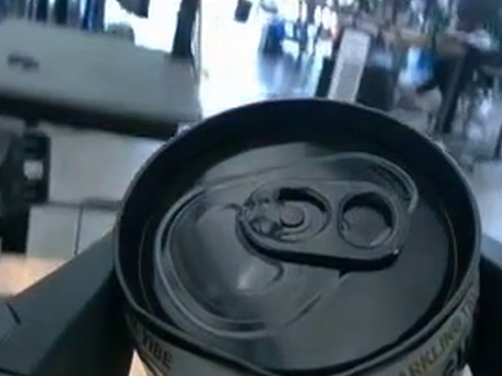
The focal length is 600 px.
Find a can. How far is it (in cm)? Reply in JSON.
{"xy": [297, 234], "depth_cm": 9.1}
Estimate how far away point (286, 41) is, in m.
5.38
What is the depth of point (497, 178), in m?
4.47
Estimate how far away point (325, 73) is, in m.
4.12
